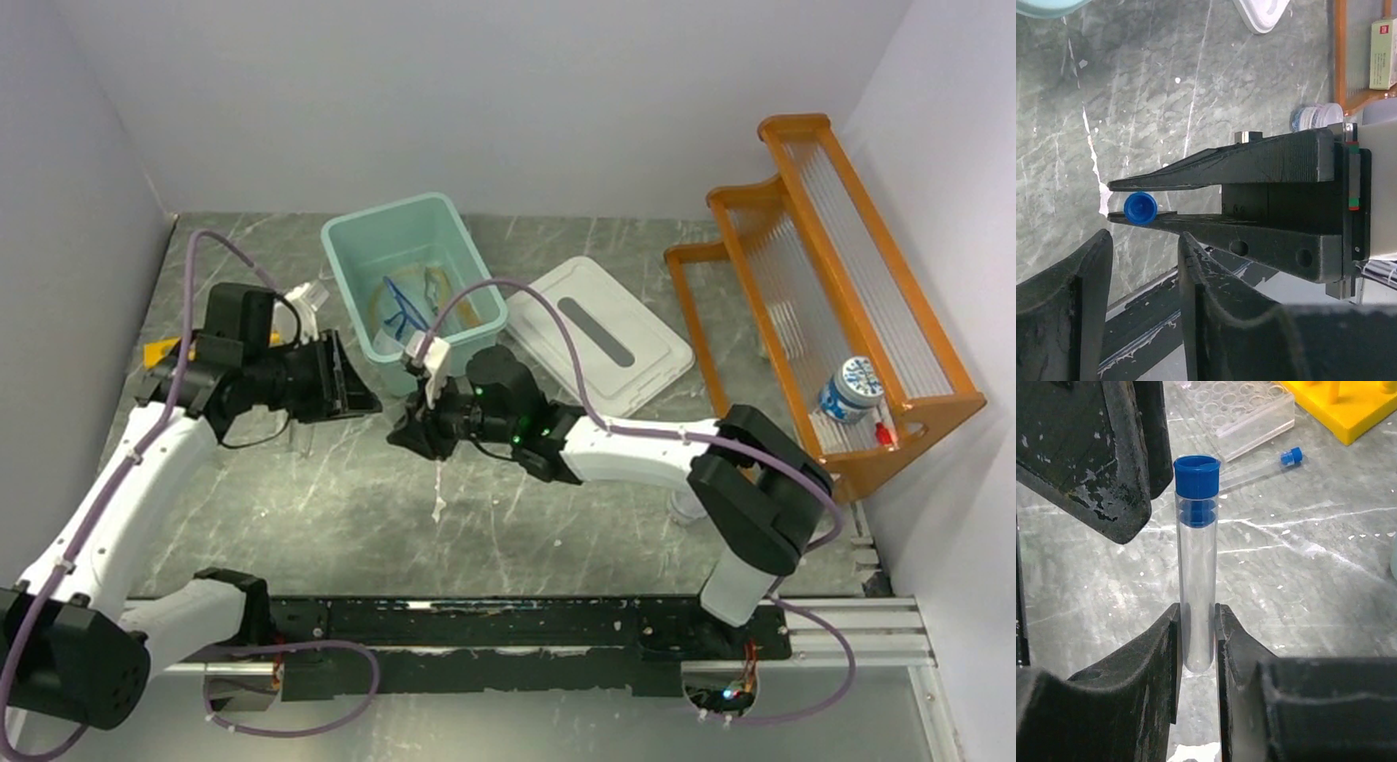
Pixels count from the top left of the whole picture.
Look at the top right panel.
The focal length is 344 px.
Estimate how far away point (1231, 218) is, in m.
0.20
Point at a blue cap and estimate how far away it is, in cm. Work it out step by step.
Location: (1140, 208)
Edge pixels: (1128, 196), (1152, 220)
Apparent span = sqrt((1152 - 1128)^2 + (220 - 196)^2) = 34 px
True span ≈ 1.4 cm
Depth = focal length * true span / apparent span = 344 * 1.4 / 34 = 14.2 cm
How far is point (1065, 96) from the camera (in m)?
0.30
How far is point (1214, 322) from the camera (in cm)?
6.2
